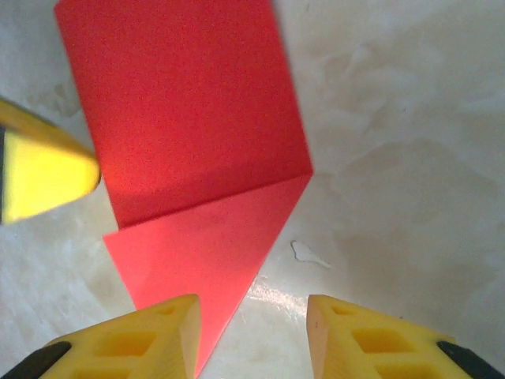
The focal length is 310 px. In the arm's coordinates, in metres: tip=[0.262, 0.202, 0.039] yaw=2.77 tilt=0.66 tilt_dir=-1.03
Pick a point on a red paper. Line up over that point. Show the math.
Red paper: pixel (183, 80)
Spot straight below the gripper: (295, 280)
Error right in the image ≈ -0.045 m
Error up in the image ≈ 0.079 m
Image right, in the arm's axes = (cos(yaw), sin(yaw)) = (cos(2.77), sin(2.77)) = (-0.932, 0.363)
Image up, in the arm's axes = (-sin(yaw), cos(yaw)) = (-0.363, -0.932)
Move = error right · image right + error up · image up = -0.045 · (-0.932, 0.363) + 0.079 · (-0.363, -0.932) = (0.013, -0.090) m
New position = tip + move = (0.262, 0.202) + (0.013, -0.090) = (0.275, 0.112) m
Length of the move = √(0.013² + (-0.090)²) = 0.091 m
Lined up before the move (within 0.02 m)? 0.091 ≥ 0.02, so no
